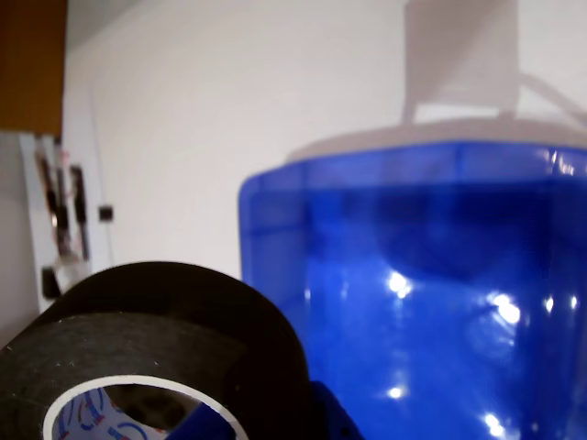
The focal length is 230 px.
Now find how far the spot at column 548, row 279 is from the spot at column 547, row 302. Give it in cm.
Around 1.4 centimeters, point to point.

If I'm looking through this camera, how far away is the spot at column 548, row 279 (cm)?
I'd say 12.4 centimeters.

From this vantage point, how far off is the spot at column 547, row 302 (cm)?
Roughly 12.5 centimeters from the viewpoint.

